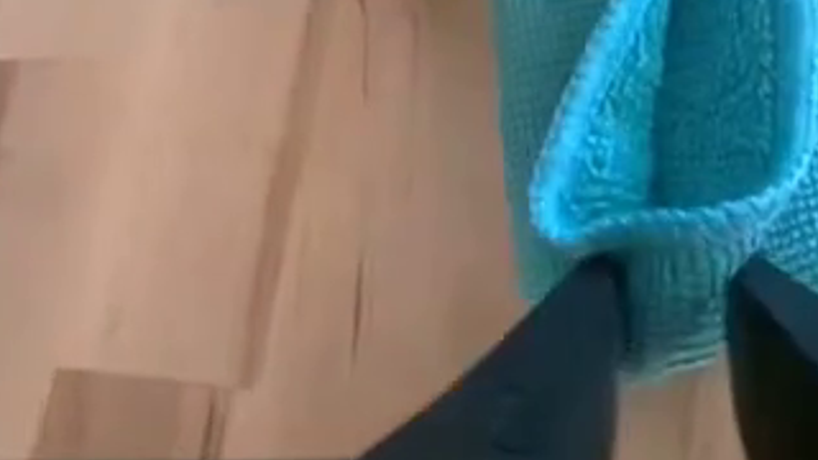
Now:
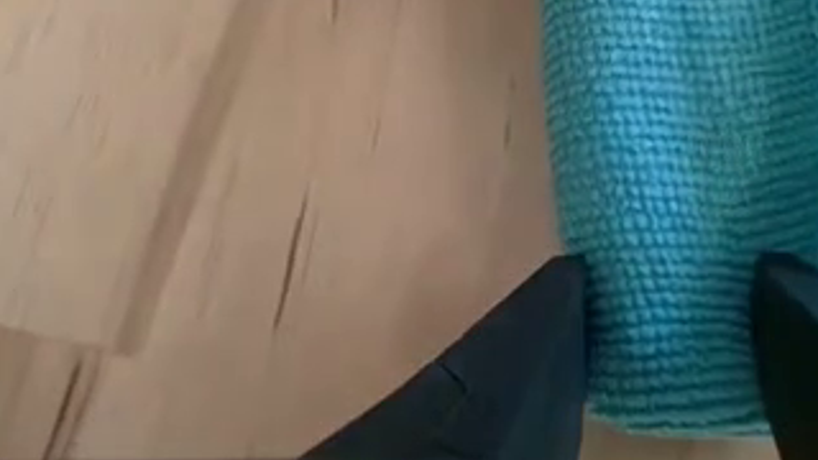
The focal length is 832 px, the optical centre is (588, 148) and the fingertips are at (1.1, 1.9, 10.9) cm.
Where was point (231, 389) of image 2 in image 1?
[325, 406]
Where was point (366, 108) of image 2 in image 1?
[399, 165]
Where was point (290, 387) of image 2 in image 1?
[368, 398]
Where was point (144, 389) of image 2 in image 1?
[263, 415]
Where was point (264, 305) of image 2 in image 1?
[343, 334]
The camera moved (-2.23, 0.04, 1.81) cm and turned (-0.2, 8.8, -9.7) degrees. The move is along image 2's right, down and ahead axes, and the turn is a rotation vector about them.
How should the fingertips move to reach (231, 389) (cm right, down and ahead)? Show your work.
In image 1: (325, 406)
Lens distortion: small
With the camera's turn undone = (325, 406) rotated by (0.2, -8.8, 9.7) degrees = (133, 358)
Shift in x = 133 - 231 = -98 px
Pixels from centre = 133 - 588 = -455 px
Depth = (focal length * move right - pixels from centre * move ahead) / shift = (832 * (-2.23) - (-455) * 1.81) / (-98) = (-1855.36 - (-823.55)) / (-98) = -1031.81 / (-98) = 10.5 cm
Right of the camera = (x - centre x) * depth / focal length = (231 - 588) * 10.5 / 832 = -4.5 cm
Down from the camera = (y - centre y) * depth / focal length = (389 - 148) * 10.5 / 832 = 3.0 cm
From the fingertips = (right, down, depth) - fingertips = (-4.5, 3.0, 10.5) - (1.1, 1.9, 10.9) = (-5.6, 1.1, -0.4) cm
Between the fingers? no
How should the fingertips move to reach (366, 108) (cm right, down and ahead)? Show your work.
In image 1: (399, 165)
Lens distortion: small
With the camera's turn undone = (399, 165) rotated by (0.2, -8.8, 9.7) degrees = (259, 118)
Shift in x = 259 - 366 = -107 px
Pixels from centre = 259 - 588 = -329 px
Depth = (focal length * move right - pixels from centre * move ahead) / shift = (832 * (-2.23) - (-329) * 1.81) / (-107) = (-1855.36 - (-595.49)) / (-107) = -1259.87 / (-107) = 11.8 cm
Right of the camera = (x - centre x) * depth / focal length = (366 - 588) * 11.8 / 832 = -3.1 cm
Down from the camera = (y - centre y) * depth / focal length = (108 - 148) * 11.8 / 832 = -0.6 cm
From the fingertips = (right, down, depth) - fingertips = (-3.1, -0.6, 11.8) - (1.1, 1.9, 10.9) = (-4.2, -2.5, 0.9) cm
Between the fingers? no
